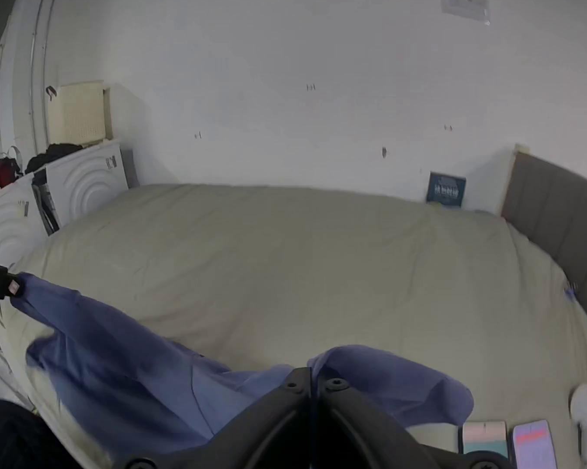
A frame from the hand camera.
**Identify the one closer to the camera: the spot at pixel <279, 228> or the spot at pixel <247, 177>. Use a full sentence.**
Of the spot at pixel <279, 228> and the spot at pixel <247, 177>, nearest the camera position is the spot at pixel <279, 228>.

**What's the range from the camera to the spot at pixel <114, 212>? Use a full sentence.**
The spot at pixel <114, 212> sits 96.5 cm from the camera.

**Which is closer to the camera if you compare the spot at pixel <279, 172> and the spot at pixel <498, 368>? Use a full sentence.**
Between the spot at pixel <279, 172> and the spot at pixel <498, 368>, the one more in the foreground is the spot at pixel <498, 368>.

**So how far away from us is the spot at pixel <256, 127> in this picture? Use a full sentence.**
The distance from the camera to the spot at pixel <256, 127> comes out to 115.3 cm.

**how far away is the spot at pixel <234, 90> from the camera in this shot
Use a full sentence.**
From the viewpoint of this photo, the spot at pixel <234, 90> is 110.2 cm away.

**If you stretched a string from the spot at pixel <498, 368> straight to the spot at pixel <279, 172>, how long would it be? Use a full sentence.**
The Euclidean distance from the spot at pixel <498, 368> to the spot at pixel <279, 172> measures 115.8 cm.

